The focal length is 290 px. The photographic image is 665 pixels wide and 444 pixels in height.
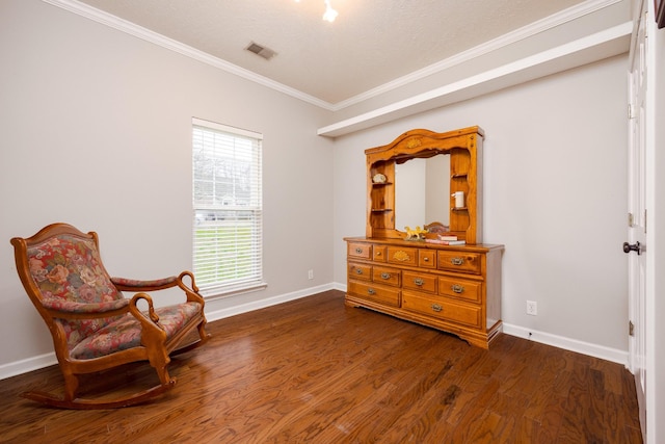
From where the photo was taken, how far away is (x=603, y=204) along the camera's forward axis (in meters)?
2.28

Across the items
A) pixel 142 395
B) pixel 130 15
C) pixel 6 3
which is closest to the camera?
pixel 142 395

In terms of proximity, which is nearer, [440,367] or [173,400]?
[173,400]

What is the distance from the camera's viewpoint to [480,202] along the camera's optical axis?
2867 mm

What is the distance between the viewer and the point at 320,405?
1.73 metres

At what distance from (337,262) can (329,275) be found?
0.72ft

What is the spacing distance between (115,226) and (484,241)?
346cm

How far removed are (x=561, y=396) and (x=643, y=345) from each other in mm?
608

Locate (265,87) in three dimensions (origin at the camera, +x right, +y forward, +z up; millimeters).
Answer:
(-835, 3590, 1671)

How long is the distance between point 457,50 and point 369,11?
1.13m

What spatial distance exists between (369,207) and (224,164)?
1.80 metres

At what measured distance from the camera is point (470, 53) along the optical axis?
9.78ft

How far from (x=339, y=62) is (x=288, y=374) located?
3.11 metres

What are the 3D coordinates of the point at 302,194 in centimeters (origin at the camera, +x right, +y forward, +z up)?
(-41, 401, 38)

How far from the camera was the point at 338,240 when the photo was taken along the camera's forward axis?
442 cm

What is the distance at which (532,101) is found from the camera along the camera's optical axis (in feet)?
8.57

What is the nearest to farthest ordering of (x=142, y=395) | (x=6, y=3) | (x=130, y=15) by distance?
(x=142, y=395) → (x=6, y=3) → (x=130, y=15)

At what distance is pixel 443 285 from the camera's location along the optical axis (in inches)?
107

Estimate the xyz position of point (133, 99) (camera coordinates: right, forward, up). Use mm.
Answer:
(-1808, 2617, 1114)

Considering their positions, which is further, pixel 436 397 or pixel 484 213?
pixel 484 213

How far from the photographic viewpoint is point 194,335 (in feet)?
9.21

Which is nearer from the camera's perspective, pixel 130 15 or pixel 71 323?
pixel 71 323

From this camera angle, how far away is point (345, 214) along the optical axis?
4305 millimetres
